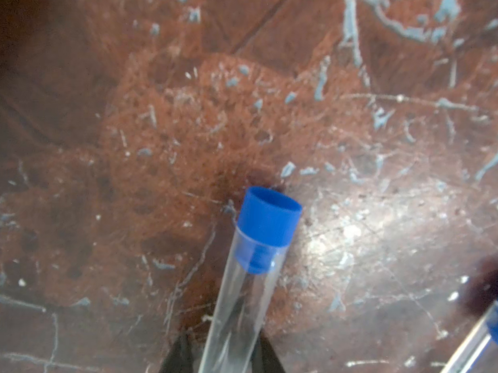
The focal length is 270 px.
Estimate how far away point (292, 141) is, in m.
0.074
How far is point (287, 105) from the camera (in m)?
0.071
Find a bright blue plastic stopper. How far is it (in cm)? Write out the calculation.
Position in the image: (269, 216)
Edge pixels: (237, 223), (290, 241)
Size in pixels = sqrt((290 - 237)**2 + (241 - 223)**2) = 56 px
Actual size ~ 1.4 cm
Distance from the camera = focal length * actual size / size in pixels = 270 * 1.4 / 56 = 6.8 cm
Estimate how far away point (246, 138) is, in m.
0.074
